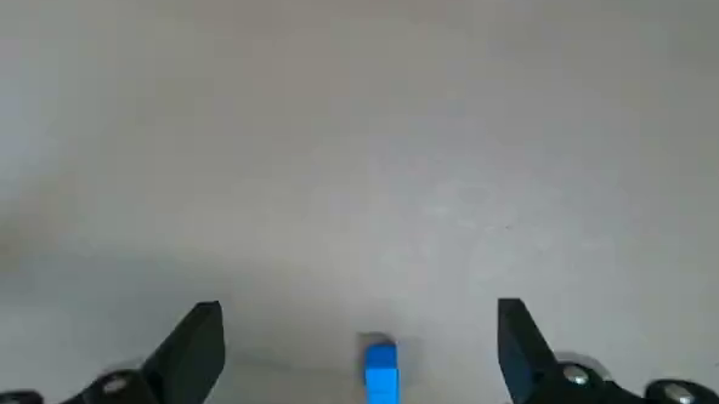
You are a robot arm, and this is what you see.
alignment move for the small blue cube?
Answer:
0.003 m right; 0.101 m down
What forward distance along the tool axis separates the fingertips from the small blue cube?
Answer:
Approximately 0.118 m
